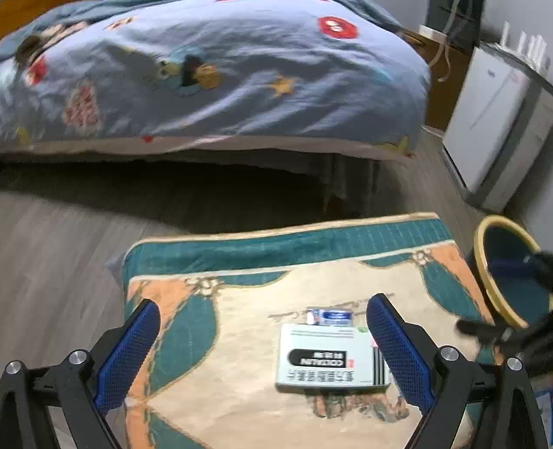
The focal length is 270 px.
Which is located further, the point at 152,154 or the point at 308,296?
the point at 152,154

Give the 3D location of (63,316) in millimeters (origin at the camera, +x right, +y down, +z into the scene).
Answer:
(-511, 223, 462)

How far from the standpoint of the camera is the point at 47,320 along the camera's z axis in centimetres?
44.4

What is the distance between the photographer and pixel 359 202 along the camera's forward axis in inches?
25.63

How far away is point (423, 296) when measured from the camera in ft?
1.091

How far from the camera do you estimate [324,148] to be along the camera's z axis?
483 millimetres

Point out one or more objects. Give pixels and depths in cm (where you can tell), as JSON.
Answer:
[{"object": "blue quilt", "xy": [195, 71], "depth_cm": 45.9}, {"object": "white appliance", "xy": [498, 127]}, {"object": "patterned rug", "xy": [247, 430], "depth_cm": 21.4}]

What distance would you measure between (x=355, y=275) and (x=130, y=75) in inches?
24.22

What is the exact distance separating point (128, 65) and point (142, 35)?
8.0 cm

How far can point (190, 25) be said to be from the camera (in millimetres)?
426

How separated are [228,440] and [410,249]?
365mm

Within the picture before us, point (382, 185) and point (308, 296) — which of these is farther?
point (382, 185)

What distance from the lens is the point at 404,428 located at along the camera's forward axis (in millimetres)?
213

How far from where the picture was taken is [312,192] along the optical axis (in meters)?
0.797

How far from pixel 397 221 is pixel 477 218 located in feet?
2.286

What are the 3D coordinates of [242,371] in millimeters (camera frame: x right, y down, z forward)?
(-36, 161, 259)

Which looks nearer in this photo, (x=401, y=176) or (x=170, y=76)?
(x=170, y=76)

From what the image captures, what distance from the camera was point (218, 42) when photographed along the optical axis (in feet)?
1.412
